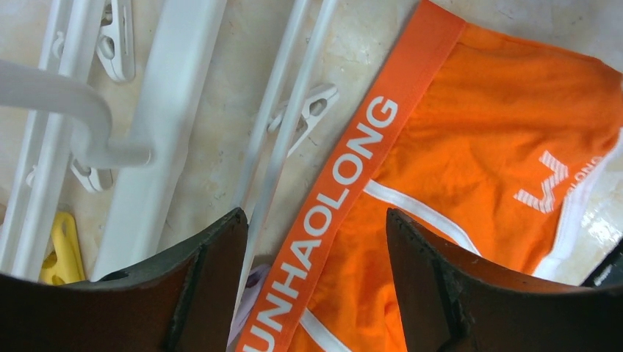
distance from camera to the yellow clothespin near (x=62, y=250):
19.2 centimetres
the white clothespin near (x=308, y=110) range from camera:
19.8 centimetres
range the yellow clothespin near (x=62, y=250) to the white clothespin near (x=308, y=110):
17.3 centimetres
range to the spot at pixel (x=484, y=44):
18.8 centimetres
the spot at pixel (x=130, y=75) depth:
18.6 centimetres
